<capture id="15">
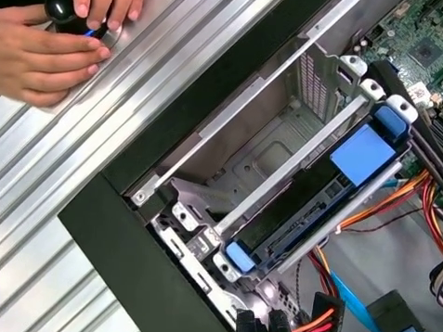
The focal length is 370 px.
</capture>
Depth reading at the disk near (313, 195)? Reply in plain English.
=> The depth is 19.1cm.
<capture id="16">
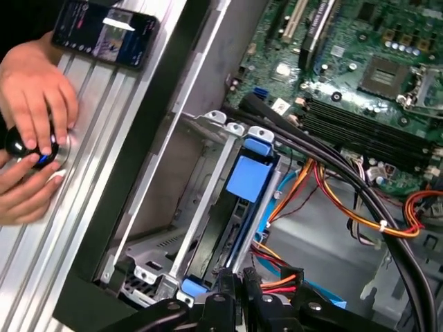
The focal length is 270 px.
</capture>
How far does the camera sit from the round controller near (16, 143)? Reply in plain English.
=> It's roughly 35.4cm from the lens.
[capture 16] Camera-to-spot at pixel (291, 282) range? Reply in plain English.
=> 18.5cm from the camera.
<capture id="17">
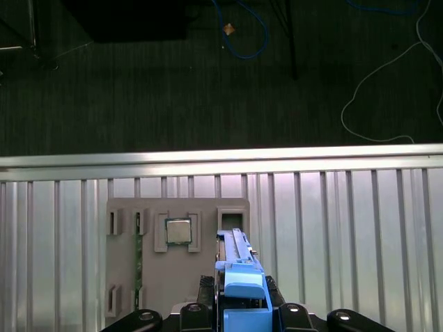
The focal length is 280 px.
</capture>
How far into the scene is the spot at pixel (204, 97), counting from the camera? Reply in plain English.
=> That's 124.5cm.
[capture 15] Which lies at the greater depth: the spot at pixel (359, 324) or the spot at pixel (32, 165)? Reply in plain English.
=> That would be the spot at pixel (32, 165).
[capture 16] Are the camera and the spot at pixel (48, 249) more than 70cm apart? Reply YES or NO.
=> NO.
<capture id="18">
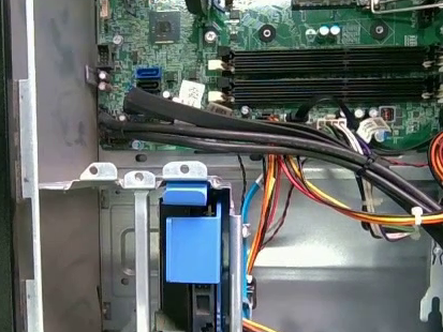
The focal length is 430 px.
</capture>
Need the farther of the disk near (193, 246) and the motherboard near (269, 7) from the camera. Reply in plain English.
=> The motherboard, I'd say.
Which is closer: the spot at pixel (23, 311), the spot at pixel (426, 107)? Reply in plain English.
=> It's the spot at pixel (23, 311).
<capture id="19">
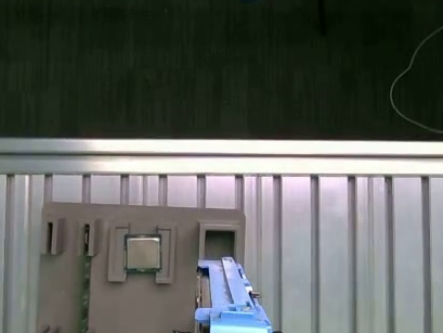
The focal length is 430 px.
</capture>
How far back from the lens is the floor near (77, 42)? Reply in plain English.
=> I'd say 125.6cm.
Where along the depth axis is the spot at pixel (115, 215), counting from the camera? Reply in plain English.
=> 42.8cm or so.
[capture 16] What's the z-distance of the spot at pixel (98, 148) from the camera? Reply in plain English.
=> 38.8cm or so.
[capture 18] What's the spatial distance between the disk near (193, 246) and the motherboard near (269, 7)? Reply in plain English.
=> Estimated: 20.5cm.
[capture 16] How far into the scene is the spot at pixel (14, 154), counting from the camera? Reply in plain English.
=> The camera is 35.6cm from the spot at pixel (14, 154).
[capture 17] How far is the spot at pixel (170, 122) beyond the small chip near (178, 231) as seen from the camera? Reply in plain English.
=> 85.2cm more distance.
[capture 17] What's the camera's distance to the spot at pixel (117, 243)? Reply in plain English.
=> Somewhere near 39.2cm.
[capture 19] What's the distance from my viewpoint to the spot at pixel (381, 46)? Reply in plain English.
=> It's about 131.8cm away.
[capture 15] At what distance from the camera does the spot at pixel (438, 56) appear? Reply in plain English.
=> Roughly 31.1cm.
